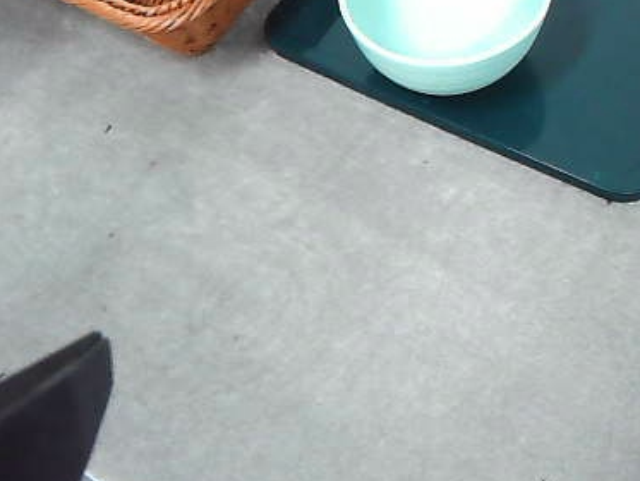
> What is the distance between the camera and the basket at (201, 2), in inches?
17.3 inches
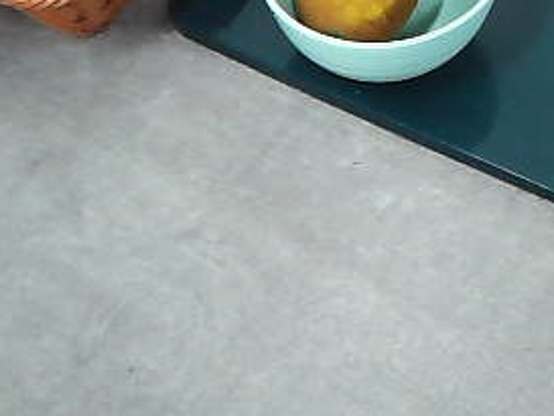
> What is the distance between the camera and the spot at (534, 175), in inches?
16.5 inches
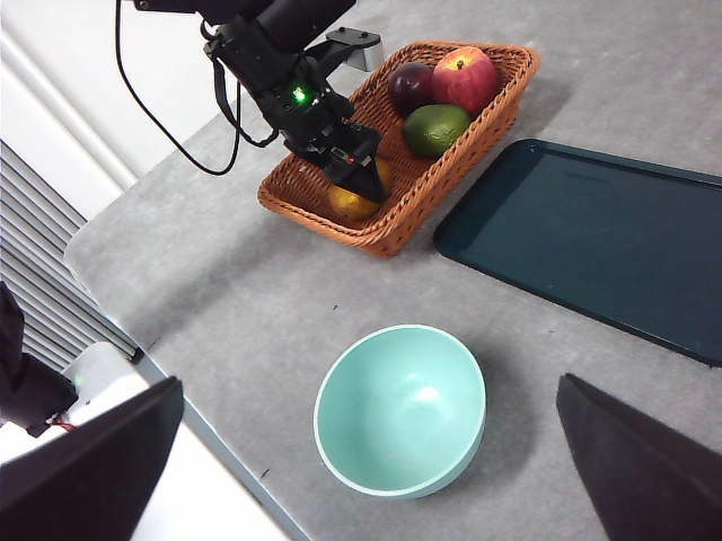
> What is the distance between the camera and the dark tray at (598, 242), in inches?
16.6 inches
